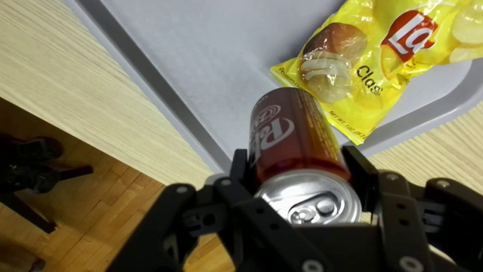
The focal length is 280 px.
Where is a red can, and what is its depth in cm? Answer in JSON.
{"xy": [296, 159], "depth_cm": 13.0}
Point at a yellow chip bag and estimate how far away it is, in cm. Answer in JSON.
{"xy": [381, 42], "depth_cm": 21.6}
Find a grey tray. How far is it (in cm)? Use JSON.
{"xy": [197, 48], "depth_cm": 26.6}
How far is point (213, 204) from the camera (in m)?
0.113
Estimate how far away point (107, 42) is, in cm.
25.1
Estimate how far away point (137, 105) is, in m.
0.303
